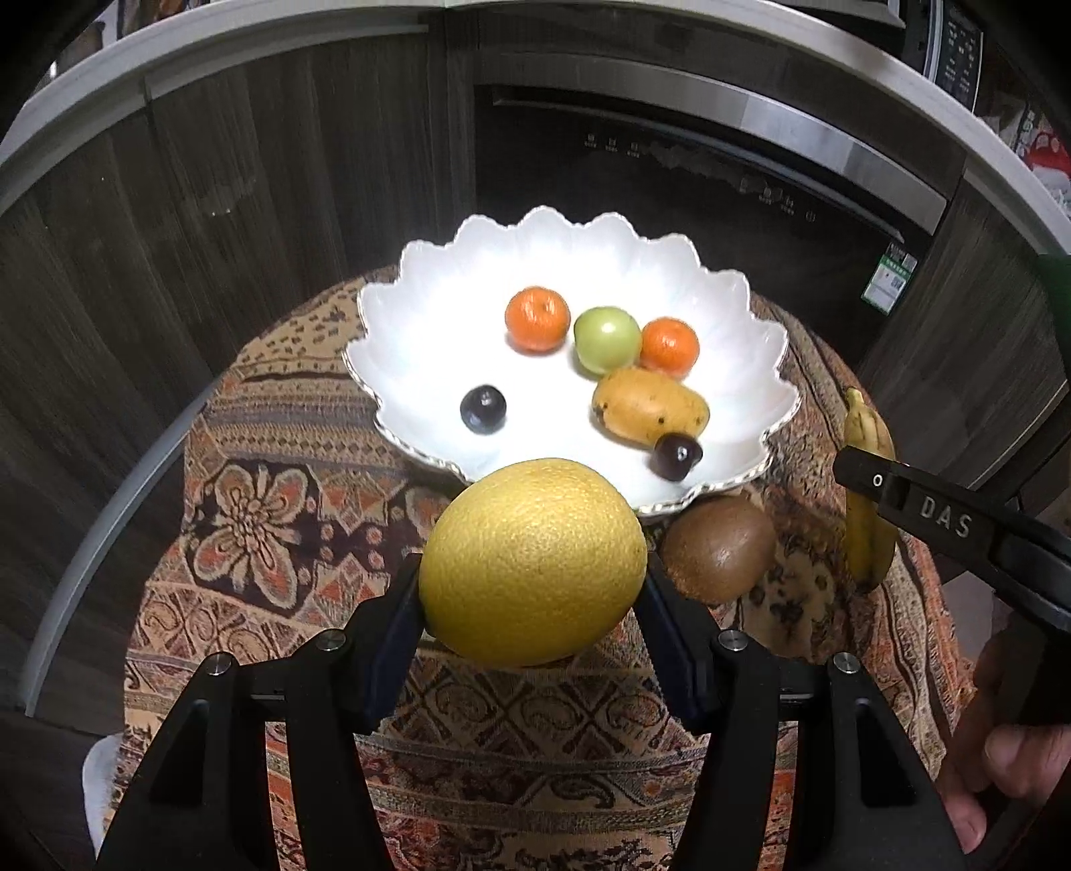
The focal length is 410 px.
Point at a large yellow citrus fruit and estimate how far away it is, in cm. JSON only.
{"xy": [533, 563], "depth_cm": 8.8}
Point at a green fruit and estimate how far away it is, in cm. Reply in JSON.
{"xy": [608, 333], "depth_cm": 25.7}
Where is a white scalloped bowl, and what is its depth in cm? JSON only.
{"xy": [433, 340], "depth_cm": 27.9}
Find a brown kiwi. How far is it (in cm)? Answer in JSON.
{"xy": [719, 545], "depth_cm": 18.2}
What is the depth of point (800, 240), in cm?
34.9
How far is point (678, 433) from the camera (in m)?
0.223
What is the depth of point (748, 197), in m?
0.348
